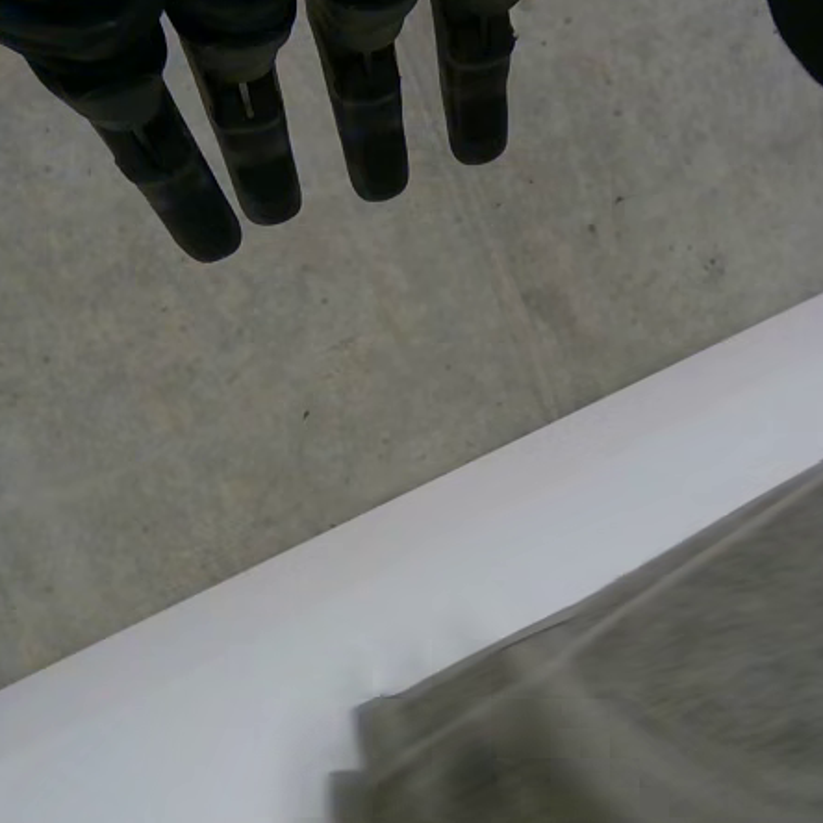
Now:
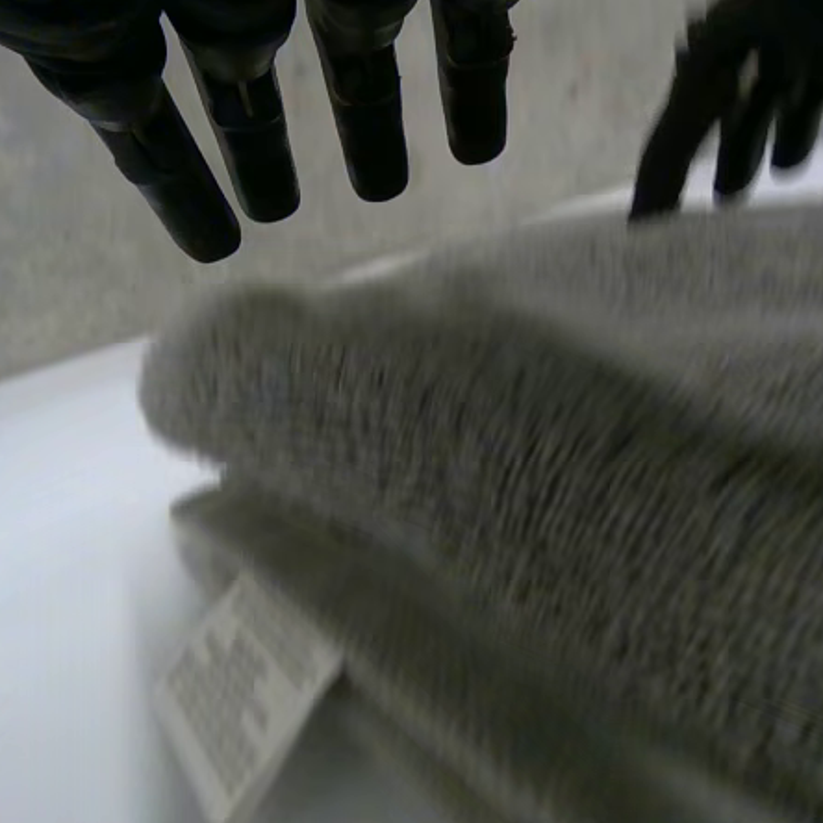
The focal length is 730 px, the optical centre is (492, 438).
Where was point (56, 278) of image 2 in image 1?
[441, 403]
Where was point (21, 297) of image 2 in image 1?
[416, 421]
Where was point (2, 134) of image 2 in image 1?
[404, 292]
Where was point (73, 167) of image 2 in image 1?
[452, 310]
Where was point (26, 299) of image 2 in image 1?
[420, 422]
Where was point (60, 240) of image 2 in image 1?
[443, 370]
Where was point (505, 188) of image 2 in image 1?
[798, 271]
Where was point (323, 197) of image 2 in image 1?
[642, 304]
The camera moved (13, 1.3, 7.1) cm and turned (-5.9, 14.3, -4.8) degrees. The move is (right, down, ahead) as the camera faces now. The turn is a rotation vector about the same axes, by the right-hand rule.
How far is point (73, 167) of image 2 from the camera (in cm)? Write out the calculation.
Match in image 1: (452, 310)
Lens distortion: small
Corrected for the turn = (452, 310) rotated by (5.9, -14.3, 4.8) degrees = (275, 212)
Shift in x = 275 - 73 = 202 px
Pixels from centre = 275 - 492 = -217 px
Depth = (focal length * move right - pixels from centre * move ahead) / shift = (730 * 13 - (-217) * 7.1) / 202 = (9490 - (-1540.7)) / 202 = 11030.7 / 202 = 54.6 cm
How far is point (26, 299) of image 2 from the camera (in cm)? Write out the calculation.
Match in image 1: (420, 422)
Lens distortion: small
Corrected for the turn = (420, 422) rotated by (5.9, -14.3, 4.8) degrees = (231, 328)
Shift in x = 231 - 26 = 205 px
Pixels from centre = 231 - 492 = -261 px
Depth = (focal length * move right - pixels from centre * move ahead) / shift = (730 * 13 - (-261) * 7.1) / 205 = (9490 - (-1853.1)) / 205 = 11343.1 / 205 = 55.3 cm
